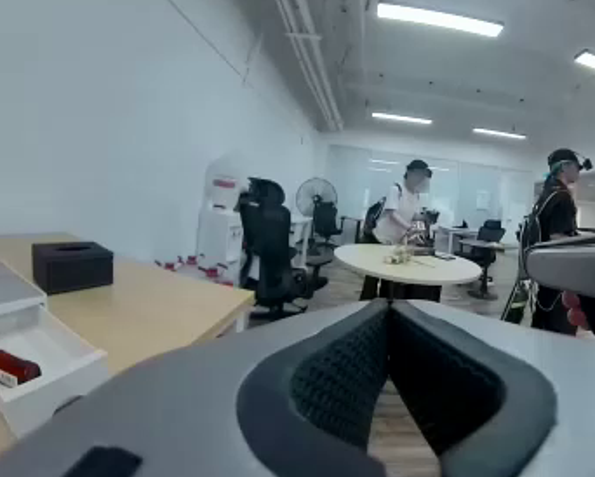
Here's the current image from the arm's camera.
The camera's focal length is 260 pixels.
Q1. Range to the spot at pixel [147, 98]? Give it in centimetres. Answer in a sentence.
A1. Along the camera's viewing axis, the spot at pixel [147, 98] is 144.6 centimetres out.

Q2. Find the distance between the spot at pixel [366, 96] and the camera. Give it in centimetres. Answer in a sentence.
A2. The spot at pixel [366, 96] lies at roughly 469.4 centimetres from the camera.

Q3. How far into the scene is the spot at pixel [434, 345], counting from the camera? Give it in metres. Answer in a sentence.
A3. Measured from the camera, the spot at pixel [434, 345] is 0.077 metres away.

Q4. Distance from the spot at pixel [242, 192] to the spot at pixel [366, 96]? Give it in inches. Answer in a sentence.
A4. The spot at pixel [366, 96] and the spot at pixel [242, 192] are 149.0 inches apart.

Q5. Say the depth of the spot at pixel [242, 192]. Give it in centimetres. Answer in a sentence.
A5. From the lens, the spot at pixel [242, 192] is about 245.2 centimetres away.

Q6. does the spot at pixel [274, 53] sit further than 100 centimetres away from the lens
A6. Yes

